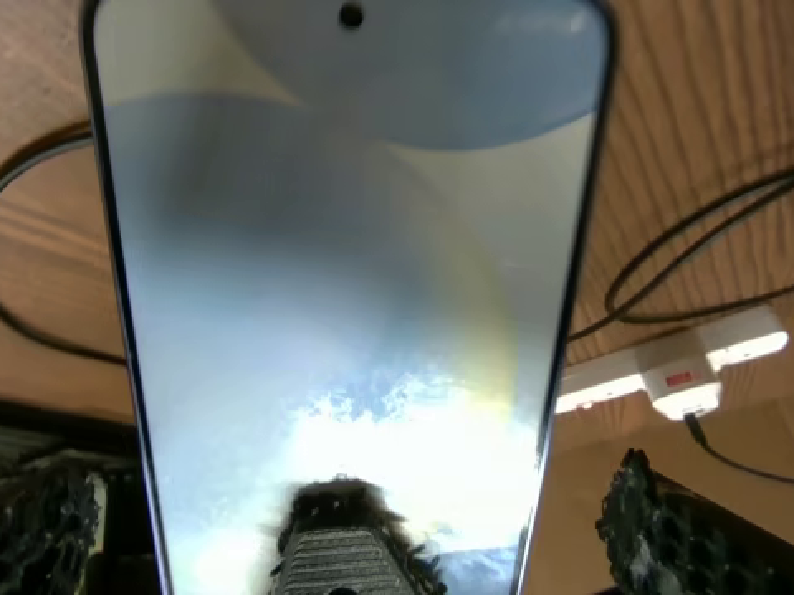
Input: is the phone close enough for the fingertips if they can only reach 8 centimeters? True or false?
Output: true
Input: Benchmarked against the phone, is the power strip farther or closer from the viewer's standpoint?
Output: farther
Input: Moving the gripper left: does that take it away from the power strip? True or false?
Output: true
